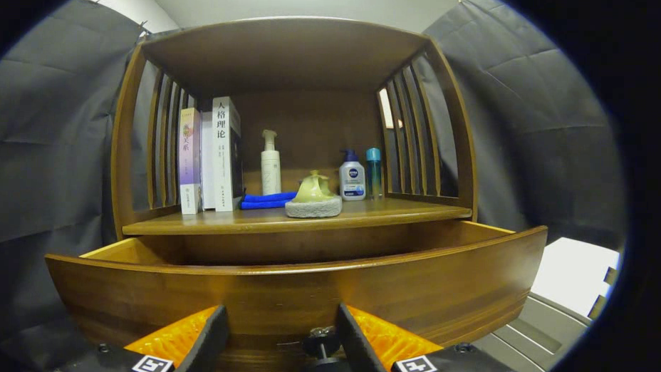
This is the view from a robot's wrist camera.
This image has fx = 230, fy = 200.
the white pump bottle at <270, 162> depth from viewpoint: 512 millimeters
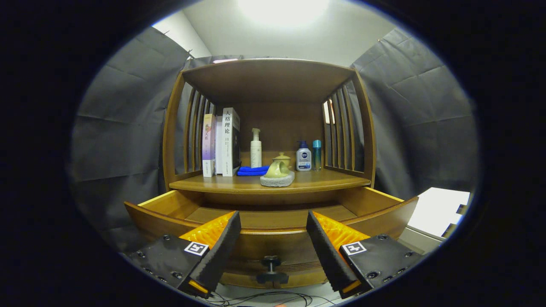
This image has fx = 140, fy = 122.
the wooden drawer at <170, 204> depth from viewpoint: 244 millimeters
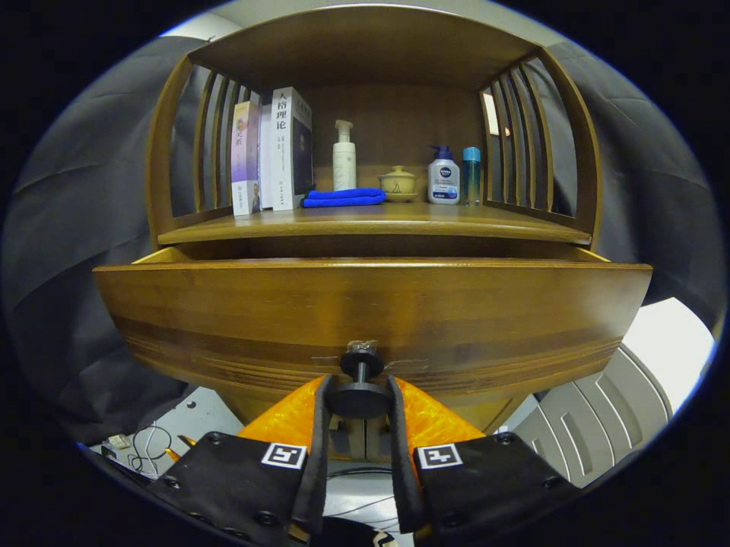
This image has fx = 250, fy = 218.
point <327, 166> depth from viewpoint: 514 millimeters
